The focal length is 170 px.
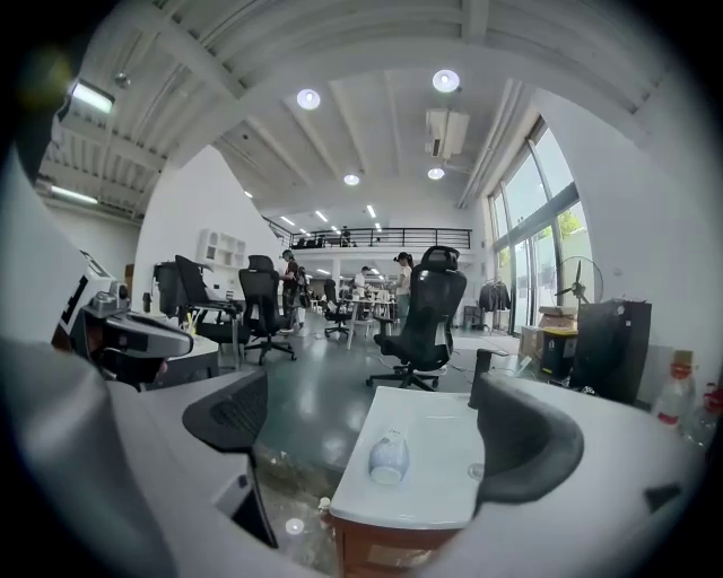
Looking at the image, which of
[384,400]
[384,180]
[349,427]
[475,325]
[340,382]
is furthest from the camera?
[384,180]

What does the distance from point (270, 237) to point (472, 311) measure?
7.08m

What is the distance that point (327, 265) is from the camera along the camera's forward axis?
24.130ft

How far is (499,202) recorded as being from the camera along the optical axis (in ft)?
14.30

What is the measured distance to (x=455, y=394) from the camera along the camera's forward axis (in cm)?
49.8

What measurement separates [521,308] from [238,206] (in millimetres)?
7362

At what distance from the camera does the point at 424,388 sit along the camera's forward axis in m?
1.25

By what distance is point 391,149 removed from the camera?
4.91 metres

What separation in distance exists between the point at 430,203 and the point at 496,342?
228.94 inches

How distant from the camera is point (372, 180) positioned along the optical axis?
6.54 metres

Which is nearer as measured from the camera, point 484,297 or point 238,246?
point 238,246

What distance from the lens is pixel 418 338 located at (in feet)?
3.74

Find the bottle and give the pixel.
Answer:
(389, 454)

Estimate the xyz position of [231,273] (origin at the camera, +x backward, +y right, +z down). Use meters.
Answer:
(-3.247, -3.049, -0.432)

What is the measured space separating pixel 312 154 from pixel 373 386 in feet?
24.53

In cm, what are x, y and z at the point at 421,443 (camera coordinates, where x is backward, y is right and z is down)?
(-30.0, 12.3, 33.6)

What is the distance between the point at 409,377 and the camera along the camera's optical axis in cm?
133.2

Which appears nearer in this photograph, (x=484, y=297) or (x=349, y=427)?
(x=349, y=427)
